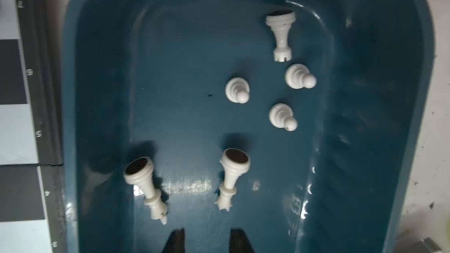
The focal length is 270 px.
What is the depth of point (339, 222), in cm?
17.7
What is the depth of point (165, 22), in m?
0.171
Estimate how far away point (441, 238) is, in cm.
22.6
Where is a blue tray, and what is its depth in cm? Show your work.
Location: (88, 87)
Opposite edges: (63, 118), (421, 118)
Apparent size = 421 - 63 = 358 px
Real size: about 16.5 cm
Distance from the camera = focal length * real size / apparent size = 270 * 16.5 / 358 = 12.4 cm
